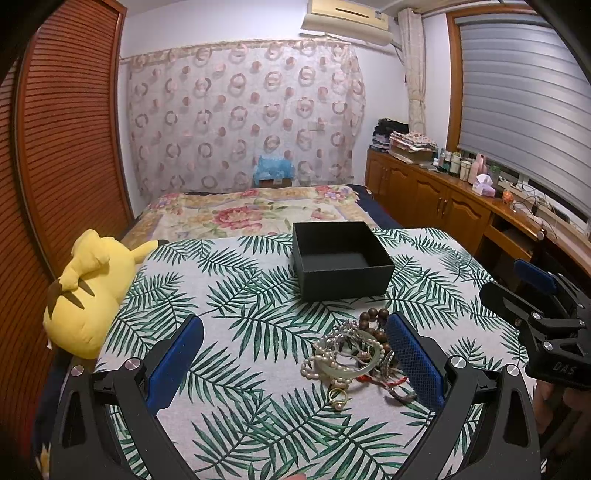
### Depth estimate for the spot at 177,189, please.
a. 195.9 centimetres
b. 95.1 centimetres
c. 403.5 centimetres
a

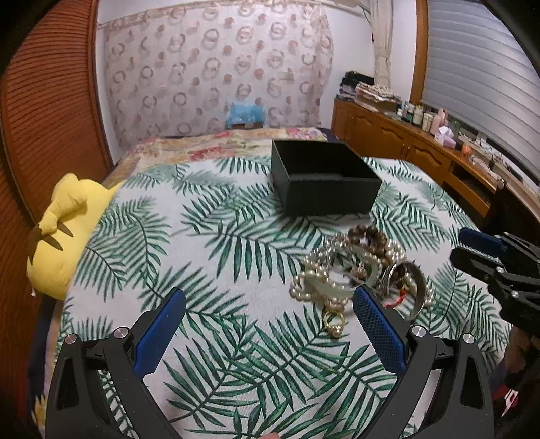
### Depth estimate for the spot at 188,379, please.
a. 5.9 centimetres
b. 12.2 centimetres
b

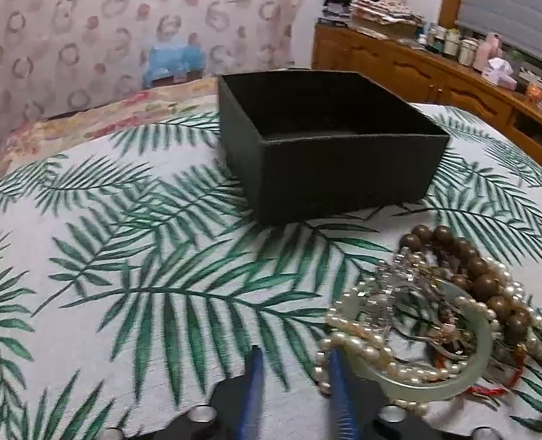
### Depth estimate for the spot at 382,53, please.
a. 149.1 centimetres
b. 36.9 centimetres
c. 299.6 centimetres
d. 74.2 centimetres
a

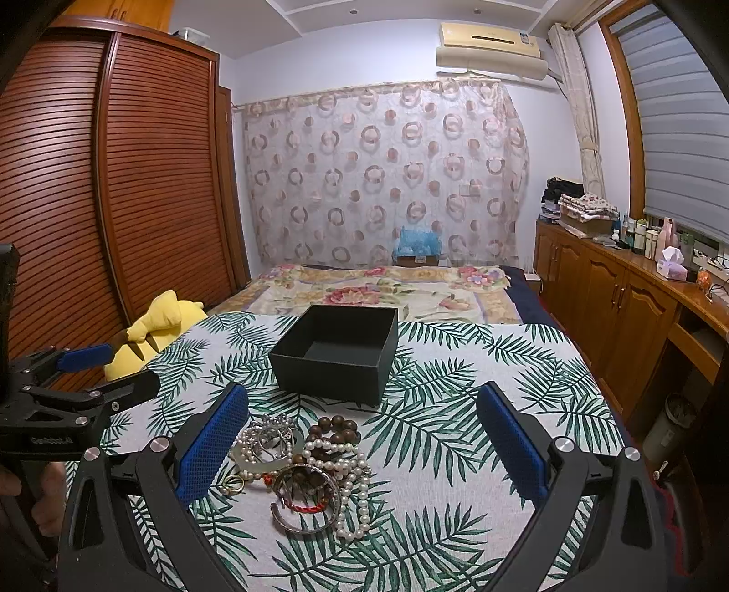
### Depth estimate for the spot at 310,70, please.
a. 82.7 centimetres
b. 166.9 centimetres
b

